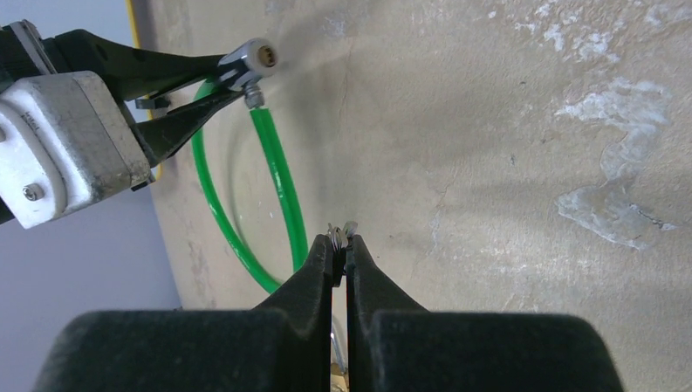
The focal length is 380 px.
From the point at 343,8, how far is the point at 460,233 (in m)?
0.144

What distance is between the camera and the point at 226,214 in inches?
17.29

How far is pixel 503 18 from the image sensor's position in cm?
15.4

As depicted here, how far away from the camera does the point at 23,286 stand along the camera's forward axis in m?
0.639

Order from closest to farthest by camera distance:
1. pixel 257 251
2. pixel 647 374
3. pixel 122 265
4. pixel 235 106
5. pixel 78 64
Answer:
pixel 647 374, pixel 78 64, pixel 235 106, pixel 257 251, pixel 122 265

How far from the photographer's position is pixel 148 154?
18.0 centimetres

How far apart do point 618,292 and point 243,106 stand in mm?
304

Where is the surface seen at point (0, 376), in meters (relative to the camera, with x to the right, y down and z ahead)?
(-0.585, 0.306, 0.627)

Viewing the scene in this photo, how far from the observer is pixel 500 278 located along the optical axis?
0.601ft

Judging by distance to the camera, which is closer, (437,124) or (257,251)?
(437,124)

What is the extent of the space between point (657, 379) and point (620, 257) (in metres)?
0.049

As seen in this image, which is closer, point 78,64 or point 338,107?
point 78,64

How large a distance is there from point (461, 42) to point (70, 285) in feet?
2.581

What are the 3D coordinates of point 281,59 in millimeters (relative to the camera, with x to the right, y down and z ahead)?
(-48, -100, 281)

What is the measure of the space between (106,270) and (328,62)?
2.247 ft

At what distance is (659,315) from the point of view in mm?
136

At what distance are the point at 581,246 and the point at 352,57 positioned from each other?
0.506 feet

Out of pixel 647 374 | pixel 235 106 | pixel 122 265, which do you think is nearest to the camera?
pixel 647 374

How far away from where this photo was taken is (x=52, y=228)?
2.160 ft

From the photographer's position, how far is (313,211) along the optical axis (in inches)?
11.63

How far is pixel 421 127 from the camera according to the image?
0.649 ft

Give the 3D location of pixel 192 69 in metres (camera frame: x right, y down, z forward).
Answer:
(-0.094, -0.077, 0.232)

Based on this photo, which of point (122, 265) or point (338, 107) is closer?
point (338, 107)
